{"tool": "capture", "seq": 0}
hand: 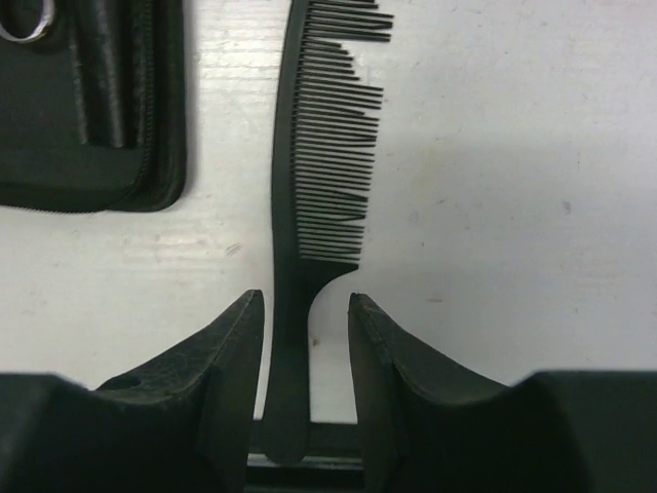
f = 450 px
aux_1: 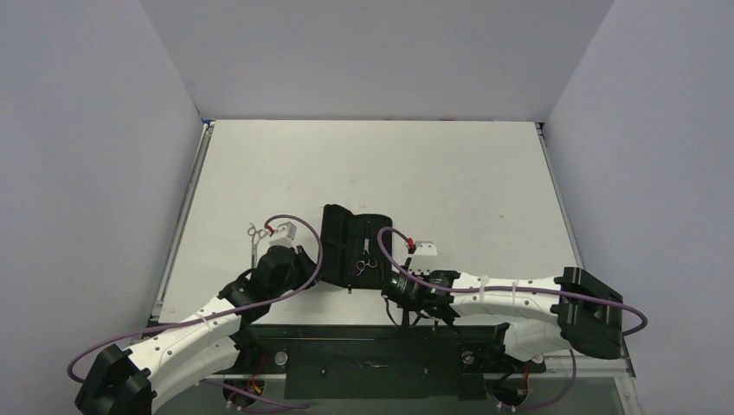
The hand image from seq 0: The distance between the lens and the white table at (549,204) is 16 cm.
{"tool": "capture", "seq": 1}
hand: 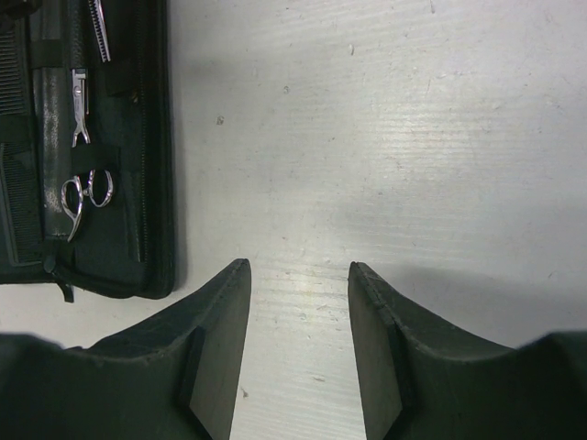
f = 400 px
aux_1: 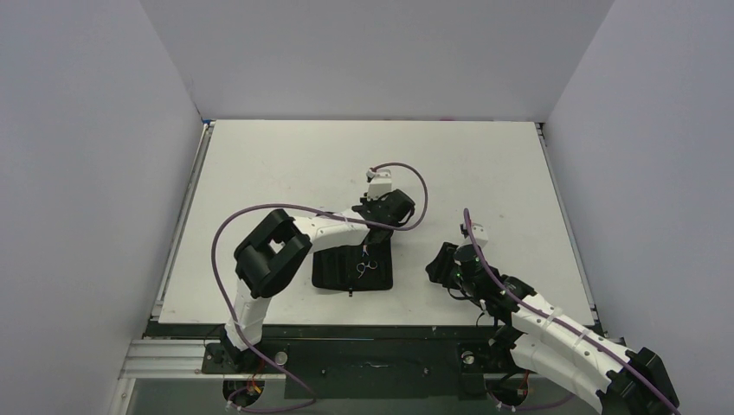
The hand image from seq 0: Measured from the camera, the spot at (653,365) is 18 cm away.
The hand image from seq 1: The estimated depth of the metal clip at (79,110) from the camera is 25 cm.
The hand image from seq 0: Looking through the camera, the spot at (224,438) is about 9 cm away.
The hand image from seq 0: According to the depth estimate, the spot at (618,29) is 15 cm from the camera.
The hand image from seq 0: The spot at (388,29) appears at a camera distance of 15 cm.
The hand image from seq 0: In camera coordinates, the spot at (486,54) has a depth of 15 cm.
